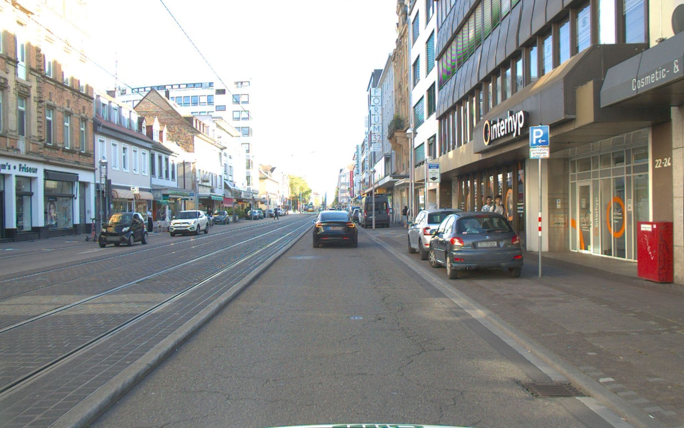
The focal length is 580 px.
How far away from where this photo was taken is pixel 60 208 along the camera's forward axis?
37258mm

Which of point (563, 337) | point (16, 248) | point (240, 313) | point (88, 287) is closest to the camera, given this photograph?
point (563, 337)

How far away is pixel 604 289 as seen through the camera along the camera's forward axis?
10.5 m

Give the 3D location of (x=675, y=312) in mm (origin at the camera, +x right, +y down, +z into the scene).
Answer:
(4622, 1369, 8115)

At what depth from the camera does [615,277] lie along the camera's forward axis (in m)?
12.1

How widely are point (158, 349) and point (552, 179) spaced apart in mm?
16137

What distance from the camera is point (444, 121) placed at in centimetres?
3366

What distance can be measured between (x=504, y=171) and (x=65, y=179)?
2685 centimetres

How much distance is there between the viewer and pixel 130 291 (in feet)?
34.8

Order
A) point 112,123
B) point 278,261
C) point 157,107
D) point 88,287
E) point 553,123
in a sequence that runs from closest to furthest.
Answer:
point 88,287 → point 553,123 → point 278,261 → point 112,123 → point 157,107

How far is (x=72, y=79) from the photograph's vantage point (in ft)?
122

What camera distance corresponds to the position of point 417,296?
10.5 metres

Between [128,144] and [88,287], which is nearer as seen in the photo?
[88,287]

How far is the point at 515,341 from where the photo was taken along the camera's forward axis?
711 centimetres

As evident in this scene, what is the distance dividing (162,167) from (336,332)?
52.5 m

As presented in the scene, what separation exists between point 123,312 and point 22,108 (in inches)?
1080

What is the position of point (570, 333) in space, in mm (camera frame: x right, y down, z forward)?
(2746, 1442, 7099)

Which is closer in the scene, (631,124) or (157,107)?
(631,124)

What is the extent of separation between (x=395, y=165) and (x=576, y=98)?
152ft

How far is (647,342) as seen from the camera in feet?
21.5

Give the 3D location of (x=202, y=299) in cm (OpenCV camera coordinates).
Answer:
(-238, 140, 947)

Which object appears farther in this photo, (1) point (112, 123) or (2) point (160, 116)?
(2) point (160, 116)

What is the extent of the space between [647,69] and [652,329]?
13.6ft
